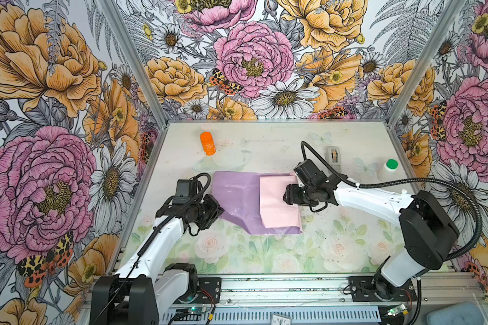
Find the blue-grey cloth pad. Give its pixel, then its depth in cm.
(464, 313), 68.6 cm
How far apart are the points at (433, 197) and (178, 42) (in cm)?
99.3
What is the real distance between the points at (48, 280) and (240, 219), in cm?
54.7
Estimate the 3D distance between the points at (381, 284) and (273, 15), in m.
0.95
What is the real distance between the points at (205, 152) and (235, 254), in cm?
46.9
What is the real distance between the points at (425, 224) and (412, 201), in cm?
5.0
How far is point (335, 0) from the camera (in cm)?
86.3
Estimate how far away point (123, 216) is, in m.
0.94
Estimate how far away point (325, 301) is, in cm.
73.8
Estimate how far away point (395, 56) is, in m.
1.02
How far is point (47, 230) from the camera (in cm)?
61.3
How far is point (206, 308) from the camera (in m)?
0.72
